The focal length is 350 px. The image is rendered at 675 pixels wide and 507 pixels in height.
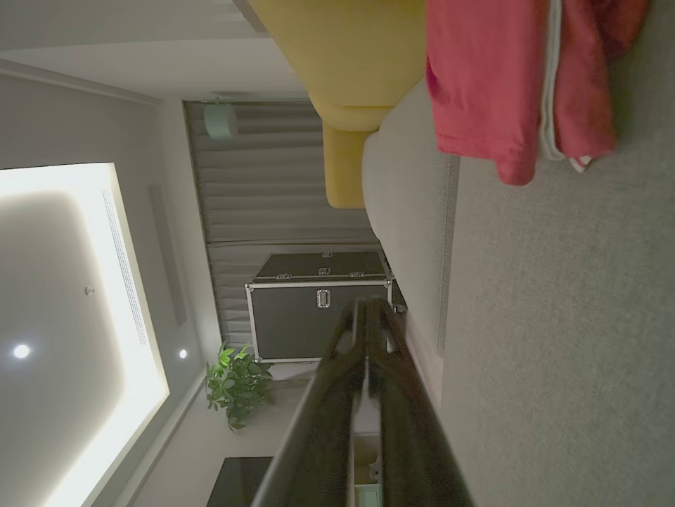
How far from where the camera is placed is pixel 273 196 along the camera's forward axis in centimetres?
371.6

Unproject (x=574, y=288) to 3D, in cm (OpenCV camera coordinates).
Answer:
(11.9, 1.7, 16.3)

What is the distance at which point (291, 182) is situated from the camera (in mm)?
3664

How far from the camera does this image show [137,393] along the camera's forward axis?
3033 millimetres

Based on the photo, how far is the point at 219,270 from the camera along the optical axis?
397.2 cm

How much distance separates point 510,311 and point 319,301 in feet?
8.54

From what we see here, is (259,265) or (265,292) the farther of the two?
(259,265)

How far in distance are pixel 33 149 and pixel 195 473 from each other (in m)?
2.56

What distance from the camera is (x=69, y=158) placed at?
8.086 feet

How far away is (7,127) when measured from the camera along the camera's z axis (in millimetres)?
2004

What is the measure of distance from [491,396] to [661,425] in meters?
0.15

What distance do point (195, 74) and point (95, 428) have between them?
2.61 meters

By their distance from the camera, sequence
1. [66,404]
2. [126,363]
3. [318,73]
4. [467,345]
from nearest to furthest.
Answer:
[467,345]
[318,73]
[66,404]
[126,363]

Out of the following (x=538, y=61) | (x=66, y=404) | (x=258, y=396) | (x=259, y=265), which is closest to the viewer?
(x=538, y=61)

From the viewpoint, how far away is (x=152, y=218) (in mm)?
3408

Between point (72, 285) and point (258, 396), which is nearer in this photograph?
point (72, 285)

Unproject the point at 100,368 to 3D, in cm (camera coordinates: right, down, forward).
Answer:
(-180.3, 87.9, 267.6)

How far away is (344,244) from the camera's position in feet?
12.49

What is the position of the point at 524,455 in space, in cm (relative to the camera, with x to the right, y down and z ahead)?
(11.9, 12.9, 20.1)

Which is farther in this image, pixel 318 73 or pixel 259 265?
pixel 259 265

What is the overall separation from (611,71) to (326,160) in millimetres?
2743

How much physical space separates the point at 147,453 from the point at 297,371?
1542 millimetres

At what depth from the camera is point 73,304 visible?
2.48m
